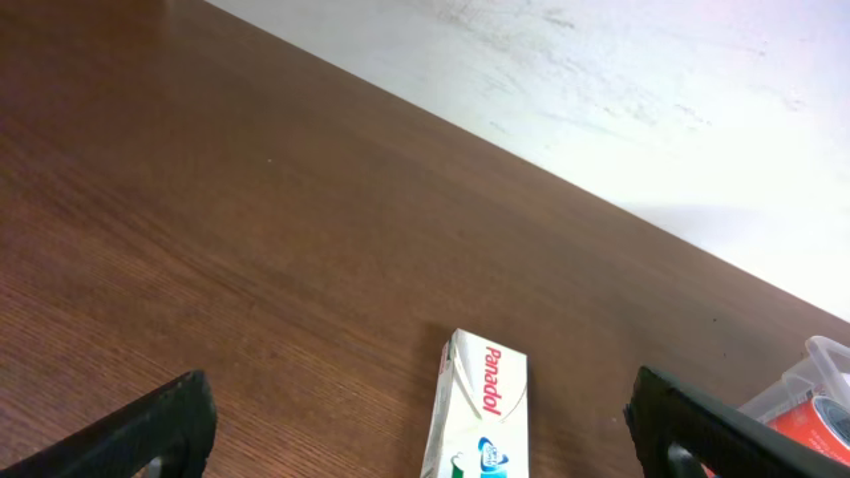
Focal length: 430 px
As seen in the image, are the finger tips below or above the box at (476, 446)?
Above

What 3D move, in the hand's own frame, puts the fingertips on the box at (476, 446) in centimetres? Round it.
Right: 3 cm, down: 12 cm and forward: 8 cm

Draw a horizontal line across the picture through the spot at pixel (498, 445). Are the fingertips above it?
Yes

